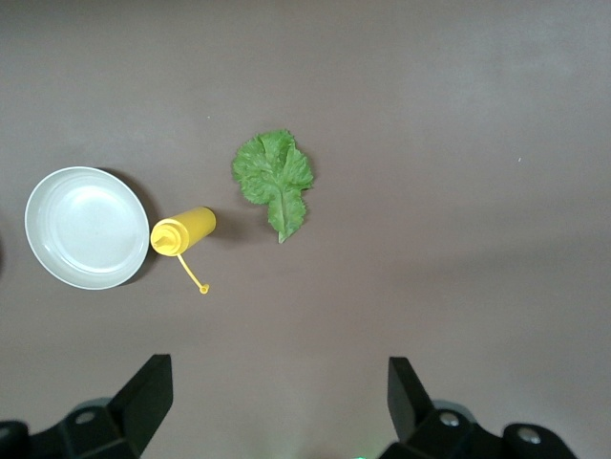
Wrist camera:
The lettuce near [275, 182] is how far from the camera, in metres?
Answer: 0.572
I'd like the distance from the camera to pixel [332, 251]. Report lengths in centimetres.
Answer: 60.2
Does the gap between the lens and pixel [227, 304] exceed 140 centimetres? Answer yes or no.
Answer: No.
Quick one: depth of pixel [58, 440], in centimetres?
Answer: 9.8
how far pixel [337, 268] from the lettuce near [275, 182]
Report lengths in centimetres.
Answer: 17.2
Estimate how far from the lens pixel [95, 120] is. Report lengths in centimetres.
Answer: 58.1
